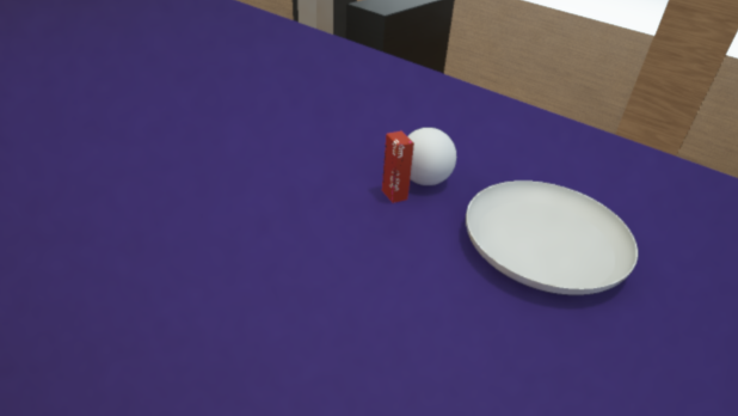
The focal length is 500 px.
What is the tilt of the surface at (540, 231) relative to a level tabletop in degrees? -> 0 deg
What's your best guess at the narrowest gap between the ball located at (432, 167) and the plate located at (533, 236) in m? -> 0.04 meters
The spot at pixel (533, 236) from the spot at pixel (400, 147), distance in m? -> 0.14 meters
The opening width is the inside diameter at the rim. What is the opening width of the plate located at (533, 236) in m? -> 0.15 meters
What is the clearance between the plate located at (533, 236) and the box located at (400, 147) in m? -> 0.06 meters
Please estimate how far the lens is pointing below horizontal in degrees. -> 36 deg
